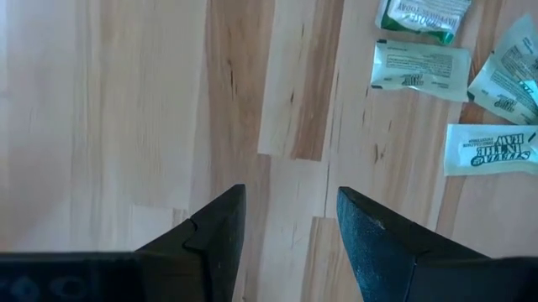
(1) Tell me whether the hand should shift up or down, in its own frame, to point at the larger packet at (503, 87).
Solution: up
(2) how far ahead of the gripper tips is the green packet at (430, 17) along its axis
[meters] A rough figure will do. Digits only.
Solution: 0.09
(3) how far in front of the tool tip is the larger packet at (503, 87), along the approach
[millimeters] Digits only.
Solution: 84
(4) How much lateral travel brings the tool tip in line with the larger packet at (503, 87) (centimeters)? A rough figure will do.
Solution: 14 right
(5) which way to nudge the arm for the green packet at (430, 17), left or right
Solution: right
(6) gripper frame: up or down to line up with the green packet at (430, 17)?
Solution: up
